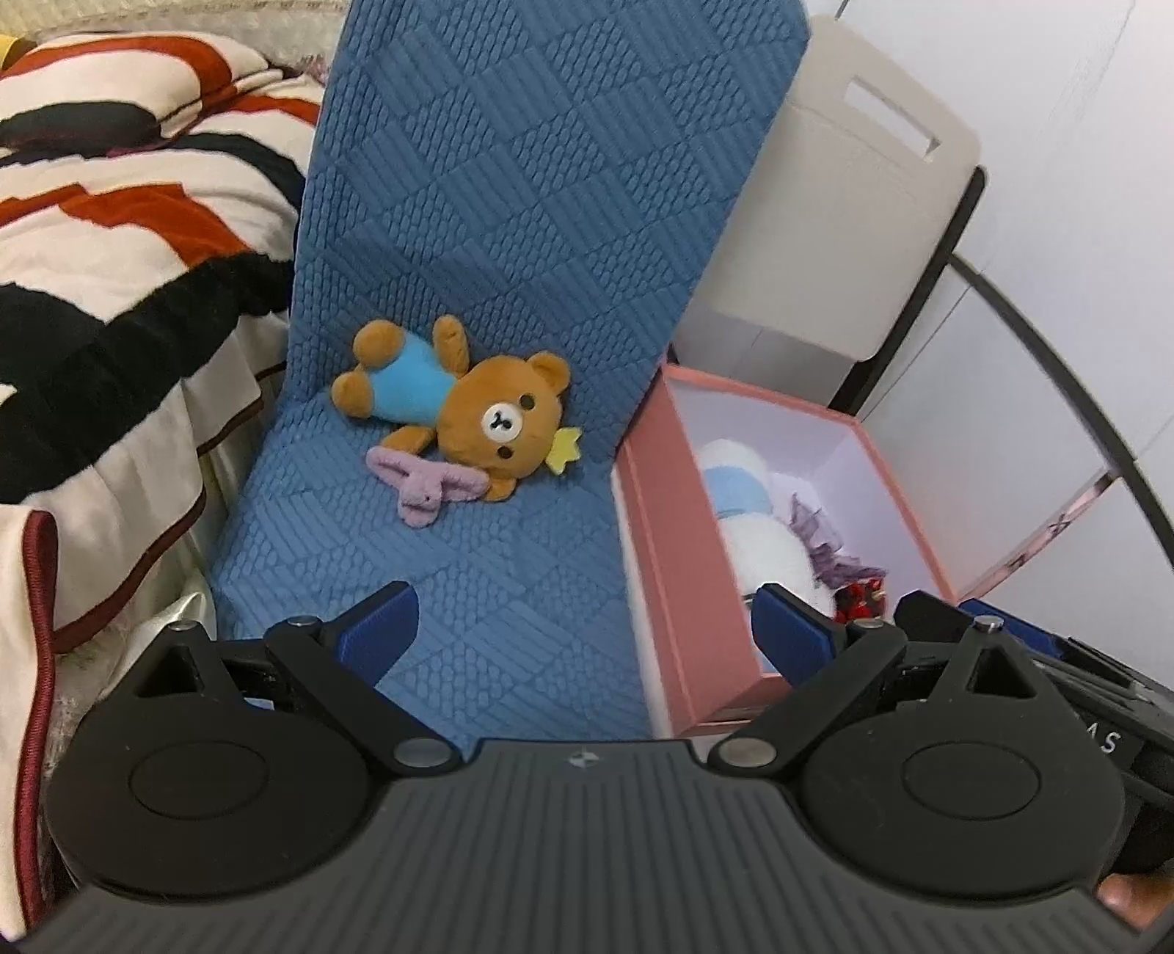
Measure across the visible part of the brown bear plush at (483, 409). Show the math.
Physical size ≈ 23.3 cm
Edges: (354, 348), (577, 454)
Size in the image = √((577 − 354)² + (454 − 348)²) = 247 px
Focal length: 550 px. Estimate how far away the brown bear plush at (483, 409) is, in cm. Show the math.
Distance = focal length × physical size / size in the image = 550 × 23.3 / 247 = 51.9 cm
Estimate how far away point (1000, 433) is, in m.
0.540
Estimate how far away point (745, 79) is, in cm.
34.7
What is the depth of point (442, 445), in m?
0.502
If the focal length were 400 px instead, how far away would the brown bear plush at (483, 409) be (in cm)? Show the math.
Distance = focal length × physical size / size in the image = 400 × 23.3 / 247 = 37.7 cm
